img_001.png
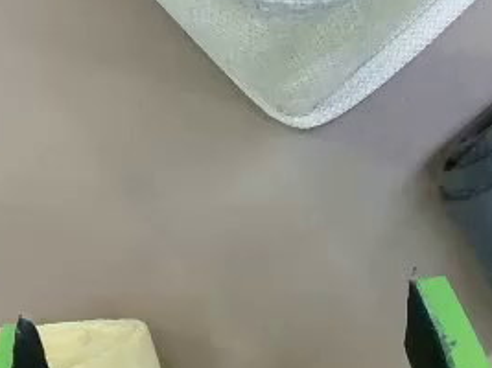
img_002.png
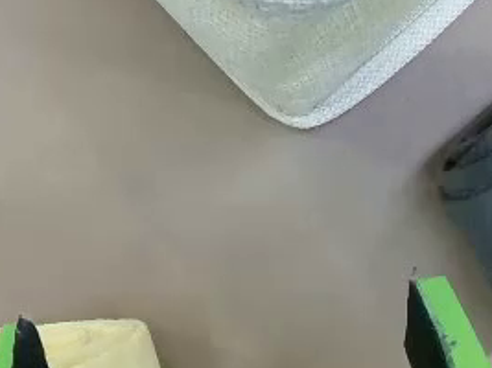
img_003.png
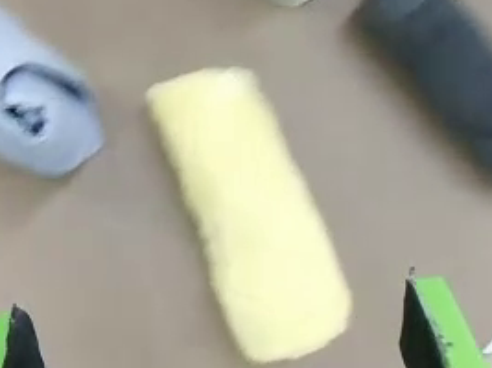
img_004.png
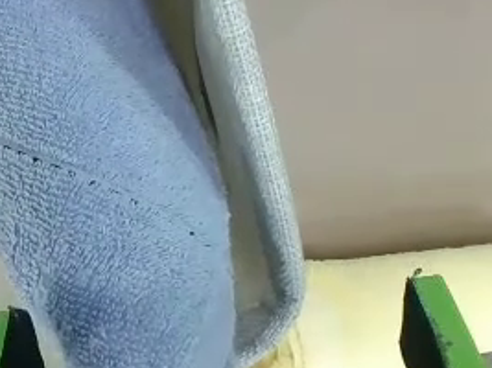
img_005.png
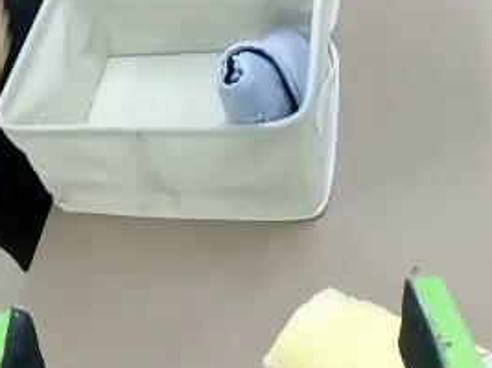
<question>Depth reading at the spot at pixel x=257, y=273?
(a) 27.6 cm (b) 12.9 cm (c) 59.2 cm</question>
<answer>(c) 59.2 cm</answer>
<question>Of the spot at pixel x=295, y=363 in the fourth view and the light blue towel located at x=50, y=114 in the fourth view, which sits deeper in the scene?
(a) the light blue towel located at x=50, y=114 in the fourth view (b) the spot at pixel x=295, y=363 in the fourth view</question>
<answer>(b) the spot at pixel x=295, y=363 in the fourth view</answer>
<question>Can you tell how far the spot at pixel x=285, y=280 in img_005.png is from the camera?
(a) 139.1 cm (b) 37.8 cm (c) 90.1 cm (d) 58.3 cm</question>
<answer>(d) 58.3 cm</answer>
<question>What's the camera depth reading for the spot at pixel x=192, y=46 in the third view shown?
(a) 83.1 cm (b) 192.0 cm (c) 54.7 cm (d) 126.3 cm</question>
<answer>(c) 54.7 cm</answer>
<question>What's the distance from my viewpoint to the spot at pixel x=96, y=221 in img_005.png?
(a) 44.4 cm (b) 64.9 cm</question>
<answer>(b) 64.9 cm</answer>
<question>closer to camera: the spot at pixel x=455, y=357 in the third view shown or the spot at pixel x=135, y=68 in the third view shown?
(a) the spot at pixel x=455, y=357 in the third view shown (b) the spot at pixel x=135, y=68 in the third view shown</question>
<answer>(a) the spot at pixel x=455, y=357 in the third view shown</answer>
